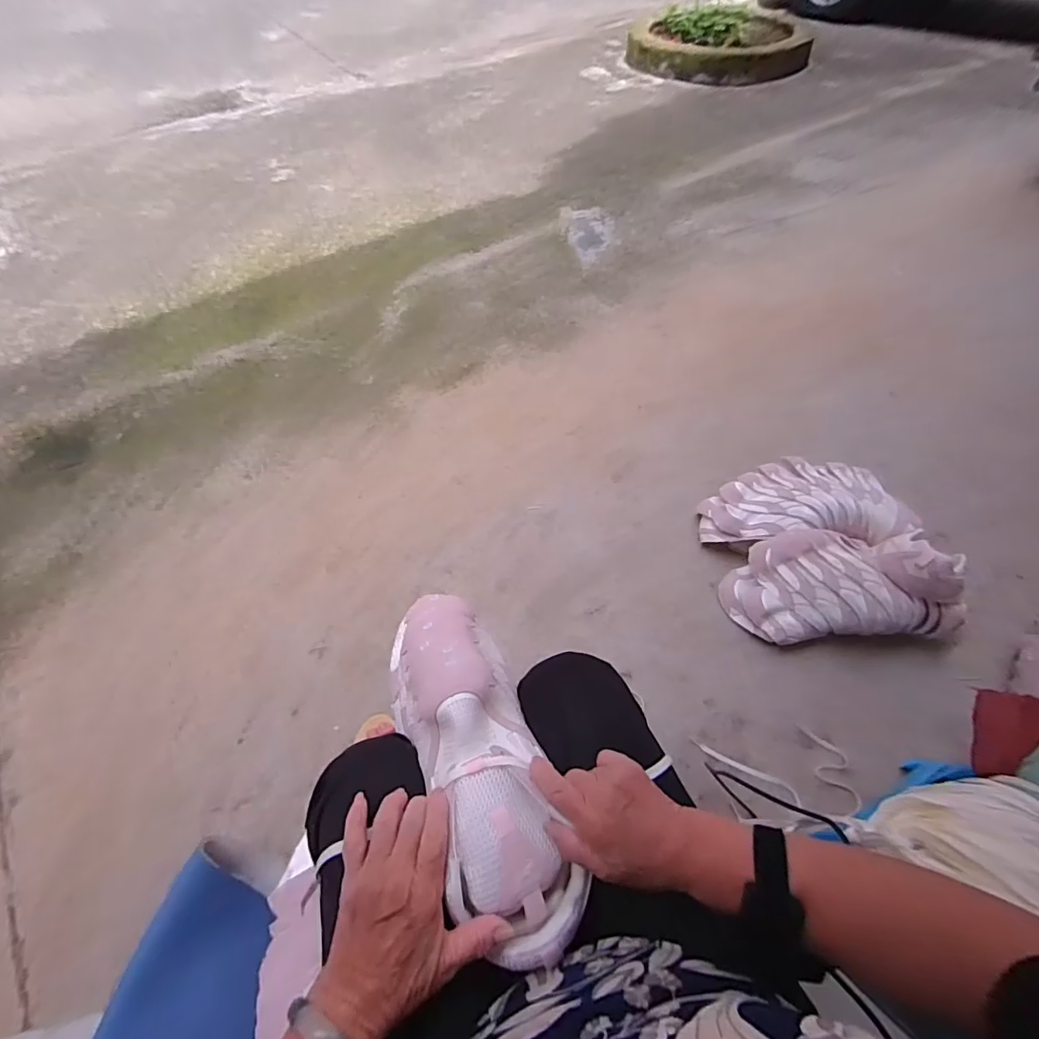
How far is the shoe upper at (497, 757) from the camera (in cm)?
46.5
